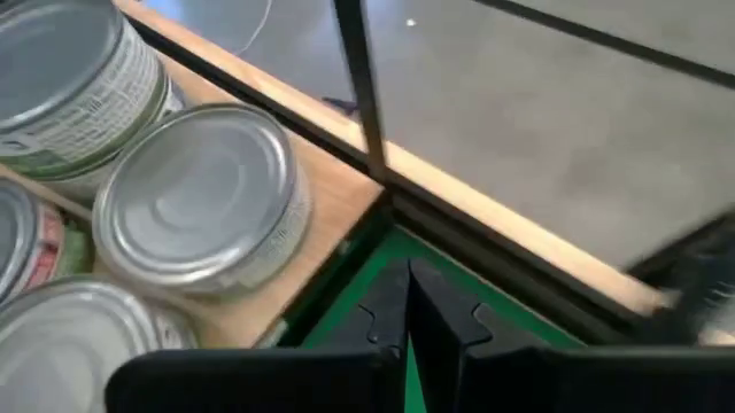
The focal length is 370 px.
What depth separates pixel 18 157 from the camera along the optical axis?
0.493 ft

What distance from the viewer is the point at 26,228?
0.16 meters

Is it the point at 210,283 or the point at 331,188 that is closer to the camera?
the point at 210,283

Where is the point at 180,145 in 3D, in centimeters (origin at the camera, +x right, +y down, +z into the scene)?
(-8.3, -2.7, 16.0)

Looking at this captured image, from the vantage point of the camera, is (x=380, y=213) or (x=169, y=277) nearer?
(x=169, y=277)

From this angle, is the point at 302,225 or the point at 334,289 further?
the point at 334,289

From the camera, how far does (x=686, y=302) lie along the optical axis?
16.0cm

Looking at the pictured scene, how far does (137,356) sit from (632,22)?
1.81 metres

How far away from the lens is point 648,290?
0.18 metres

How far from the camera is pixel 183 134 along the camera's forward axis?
0.529 feet

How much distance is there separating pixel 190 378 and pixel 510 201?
1.17 m

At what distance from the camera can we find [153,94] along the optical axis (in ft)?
0.55

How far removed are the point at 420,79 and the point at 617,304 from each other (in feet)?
4.35

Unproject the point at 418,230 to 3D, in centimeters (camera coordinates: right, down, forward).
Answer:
(2.6, 1.3, 21.1)

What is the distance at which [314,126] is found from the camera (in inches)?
9.37

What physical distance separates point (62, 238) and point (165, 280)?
2.72 inches

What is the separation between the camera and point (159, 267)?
13.7cm

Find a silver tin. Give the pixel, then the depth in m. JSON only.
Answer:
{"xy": [196, 196], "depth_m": 0.151}
